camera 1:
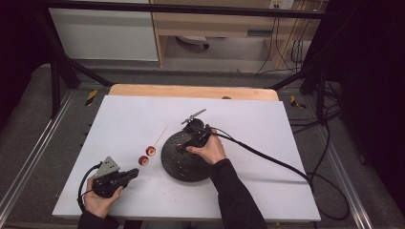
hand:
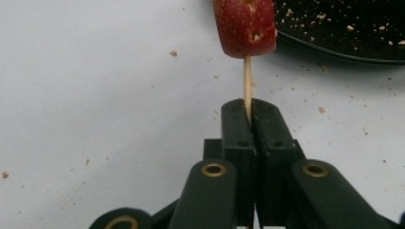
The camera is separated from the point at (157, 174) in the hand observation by 13.9 cm.
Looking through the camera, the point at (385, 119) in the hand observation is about 16.5 cm away.
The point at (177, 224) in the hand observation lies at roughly 5.5 cm from the camera.
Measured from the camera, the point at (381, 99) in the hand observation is 17.4 cm away.
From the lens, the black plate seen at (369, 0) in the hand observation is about 22.2 cm away.
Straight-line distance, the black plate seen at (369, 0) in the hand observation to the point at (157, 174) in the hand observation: 21.2 cm.
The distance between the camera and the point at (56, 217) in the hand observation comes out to 12.5 cm.
